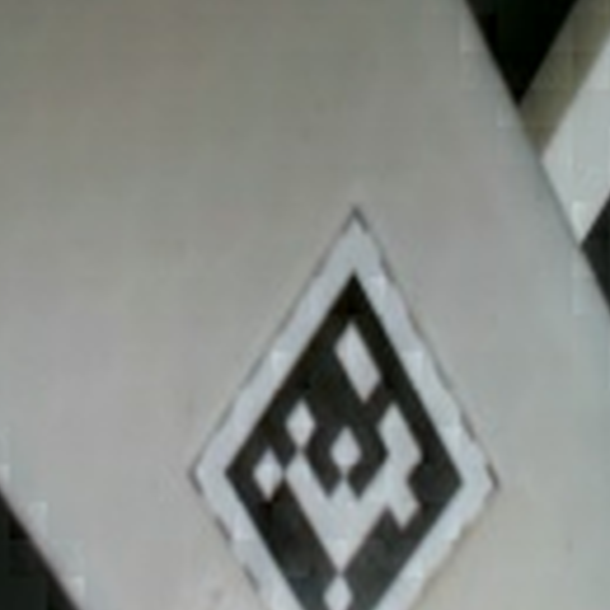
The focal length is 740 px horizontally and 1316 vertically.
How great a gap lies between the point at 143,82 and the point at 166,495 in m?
0.03

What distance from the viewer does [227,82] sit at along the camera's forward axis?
76 millimetres

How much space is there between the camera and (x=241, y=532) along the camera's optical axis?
0.275ft

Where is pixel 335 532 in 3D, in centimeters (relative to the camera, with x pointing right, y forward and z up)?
(0.3, 8.5, -1.5)

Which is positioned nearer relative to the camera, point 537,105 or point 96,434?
point 96,434

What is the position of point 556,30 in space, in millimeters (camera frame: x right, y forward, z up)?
(81, 244, 50)

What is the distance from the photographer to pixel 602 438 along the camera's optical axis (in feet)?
0.28

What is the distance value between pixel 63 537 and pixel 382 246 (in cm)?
4.0

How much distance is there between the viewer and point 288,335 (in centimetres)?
8.0

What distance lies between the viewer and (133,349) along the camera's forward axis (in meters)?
0.08

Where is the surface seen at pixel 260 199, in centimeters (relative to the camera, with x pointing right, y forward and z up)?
(-0.5, 7.8, 0.6)

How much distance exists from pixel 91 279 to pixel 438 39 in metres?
0.04

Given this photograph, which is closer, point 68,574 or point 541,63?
point 68,574

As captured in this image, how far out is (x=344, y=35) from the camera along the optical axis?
76mm

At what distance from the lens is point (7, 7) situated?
73 mm

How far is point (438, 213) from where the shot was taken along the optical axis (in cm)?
7.9

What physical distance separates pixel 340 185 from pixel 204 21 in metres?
0.02

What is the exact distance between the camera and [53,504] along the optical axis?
8.2cm

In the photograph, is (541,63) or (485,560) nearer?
(485,560)

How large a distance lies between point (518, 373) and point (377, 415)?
16mm
